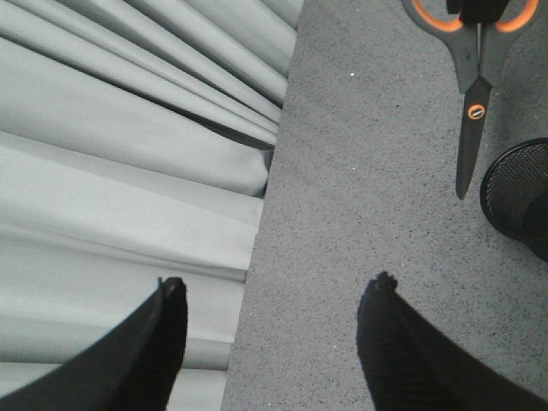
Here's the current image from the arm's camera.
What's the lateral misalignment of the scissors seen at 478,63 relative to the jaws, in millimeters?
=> Right: 137 mm.
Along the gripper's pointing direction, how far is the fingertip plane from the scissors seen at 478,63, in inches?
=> 7.6 in.
